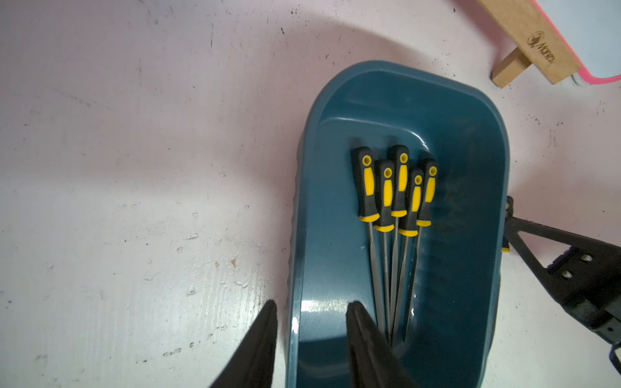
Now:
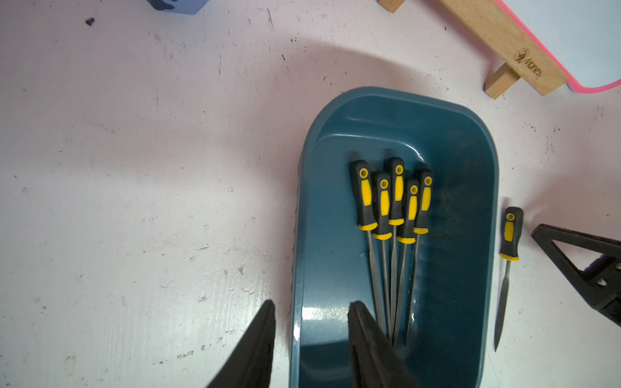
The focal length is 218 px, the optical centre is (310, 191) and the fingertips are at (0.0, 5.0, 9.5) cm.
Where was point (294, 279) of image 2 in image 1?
[293, 273]
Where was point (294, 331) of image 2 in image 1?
[292, 328]
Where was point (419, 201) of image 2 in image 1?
[422, 192]
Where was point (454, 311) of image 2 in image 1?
[456, 306]
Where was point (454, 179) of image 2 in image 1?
[459, 169]
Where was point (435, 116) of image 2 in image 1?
[445, 100]
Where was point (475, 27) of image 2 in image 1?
[489, 6]
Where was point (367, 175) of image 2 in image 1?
[370, 162]
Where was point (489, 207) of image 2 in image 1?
[497, 198]
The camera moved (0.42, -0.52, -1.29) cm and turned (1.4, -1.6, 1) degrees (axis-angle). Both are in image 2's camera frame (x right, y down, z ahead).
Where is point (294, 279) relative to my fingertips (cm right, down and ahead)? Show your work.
In image 1: (293, 273)
Lens distortion: small
With the camera's turn undone = (293, 273) rotated by (-1.4, 1.6, -1) degrees = (300, 279)
Parallax in x = 300 - 294 = 6 px, too small to triangulate
Estimated depth: about 13.0 cm
Right of the camera: about -1.0 cm
Down from the camera: about 5.0 cm
From the fingertips = (right, down, depth) - fingertips = (-1.0, 5.0, 13.0) - (0.0, 5.0, 9.5) = (-1.0, 0.0, 3.5) cm
Would closing now pinch that exact spot? no
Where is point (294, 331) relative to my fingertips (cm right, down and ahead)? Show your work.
In image 1: (292, 328)
Lens distortion: small
With the camera's turn undone = (292, 328) rotated by (-1.4, 1.6, -1) degrees = (300, 336)
Parallax in x = 300 - 294 = 6 px, too small to triangulate
Estimated depth: about 12.6 cm
Right of the camera: about -1.0 cm
Down from the camera: about 7.6 cm
From the fingertips = (right, down, depth) - fingertips = (-1.0, 7.6, 12.6) - (0.0, 5.0, 9.5) = (-1.0, 2.6, 3.1) cm
Would closing now pinch that exact spot? no
